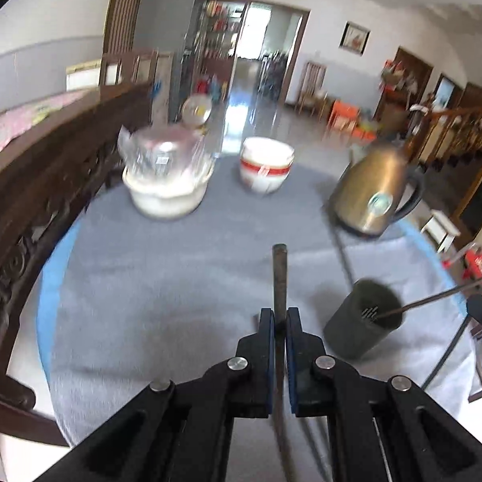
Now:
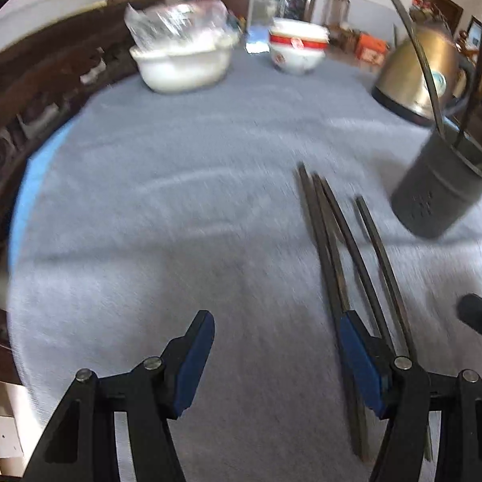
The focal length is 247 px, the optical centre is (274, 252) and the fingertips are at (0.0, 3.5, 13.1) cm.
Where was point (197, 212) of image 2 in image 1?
[188, 350]
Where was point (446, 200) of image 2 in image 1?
[365, 336]
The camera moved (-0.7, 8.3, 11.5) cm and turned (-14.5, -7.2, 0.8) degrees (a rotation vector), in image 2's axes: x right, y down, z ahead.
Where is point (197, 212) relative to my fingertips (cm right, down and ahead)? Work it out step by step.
Same point in image 1: (188, 350)
Lens distortion: too large to triangulate
Estimated depth: about 19.8 cm
Right of the camera: about -6.4 cm
Down from the camera: about -3.3 cm
From the fingertips = (right, down, depth) - fingertips = (-6.4, -3.3, 19.8) - (0.0, 3.5, 13.1) = (-6.4, -6.8, 6.7) cm
Is that point where the fingertips would close? no
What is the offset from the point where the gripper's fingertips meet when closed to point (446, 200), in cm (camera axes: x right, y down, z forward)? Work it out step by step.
Same point in image 1: (365, 336)
Lens distortion: too large to triangulate
Estimated depth: about 18.5 cm
Right of the camera: about 16.0 cm
Down from the camera: about -4.8 cm
From the fingertips = (right, down, depth) - fingertips = (16.0, -4.8, 18.5) - (0.0, 3.5, 13.1) = (16.0, -8.3, 5.4) cm
Is that point where the fingertips would close? no
